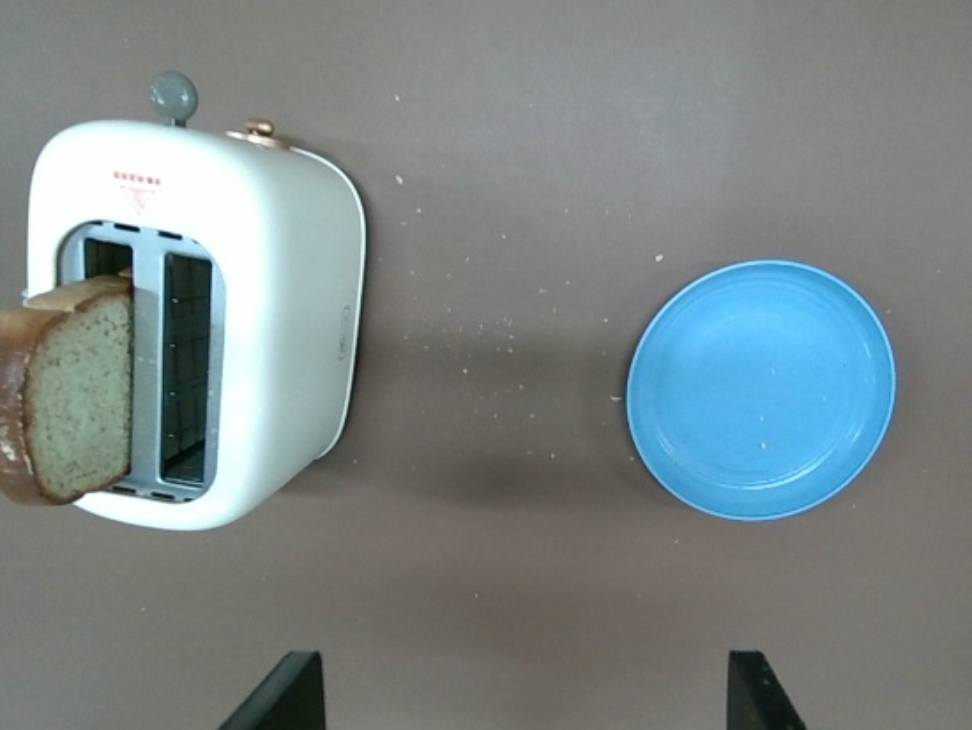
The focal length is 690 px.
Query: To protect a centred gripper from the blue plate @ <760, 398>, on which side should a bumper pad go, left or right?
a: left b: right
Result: b
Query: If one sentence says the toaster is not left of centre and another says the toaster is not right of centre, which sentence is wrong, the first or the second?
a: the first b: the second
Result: a
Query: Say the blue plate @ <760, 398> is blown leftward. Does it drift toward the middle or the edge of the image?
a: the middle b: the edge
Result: a
